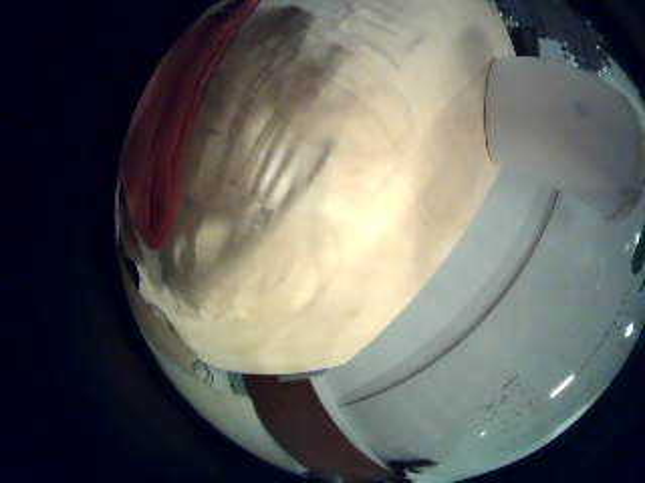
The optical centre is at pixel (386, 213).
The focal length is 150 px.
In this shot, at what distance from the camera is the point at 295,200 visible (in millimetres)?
78

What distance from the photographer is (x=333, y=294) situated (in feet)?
0.429

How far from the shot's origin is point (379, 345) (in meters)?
0.687

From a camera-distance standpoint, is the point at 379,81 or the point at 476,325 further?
the point at 476,325

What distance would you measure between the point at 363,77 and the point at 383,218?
9.9 centimetres

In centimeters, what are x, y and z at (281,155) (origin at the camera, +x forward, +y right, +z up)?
(6.4, -5.3, 2.9)

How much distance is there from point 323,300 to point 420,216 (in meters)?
0.128

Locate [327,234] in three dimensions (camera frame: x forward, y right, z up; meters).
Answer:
(0.100, -0.041, -0.015)

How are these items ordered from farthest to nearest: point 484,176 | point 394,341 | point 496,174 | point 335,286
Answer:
point 394,341
point 496,174
point 484,176
point 335,286

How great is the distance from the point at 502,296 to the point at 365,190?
0.699 m

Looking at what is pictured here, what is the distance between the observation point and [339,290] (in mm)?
133

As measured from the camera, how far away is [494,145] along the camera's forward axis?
0.512 ft

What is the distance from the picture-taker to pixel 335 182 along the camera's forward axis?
0.287 ft

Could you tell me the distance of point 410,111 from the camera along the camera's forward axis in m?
0.092

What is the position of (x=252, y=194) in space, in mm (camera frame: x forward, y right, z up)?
(62, -70, 10)

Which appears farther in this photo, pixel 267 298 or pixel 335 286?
pixel 335 286

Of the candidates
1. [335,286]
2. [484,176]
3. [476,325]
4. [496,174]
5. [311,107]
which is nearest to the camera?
[311,107]

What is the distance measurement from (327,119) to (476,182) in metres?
0.202

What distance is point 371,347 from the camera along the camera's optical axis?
2.329ft

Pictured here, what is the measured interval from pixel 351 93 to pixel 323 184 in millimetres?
54

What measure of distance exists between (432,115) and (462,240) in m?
0.657

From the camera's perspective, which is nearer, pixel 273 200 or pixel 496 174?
pixel 273 200

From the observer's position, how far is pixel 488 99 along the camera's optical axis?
0.122 m
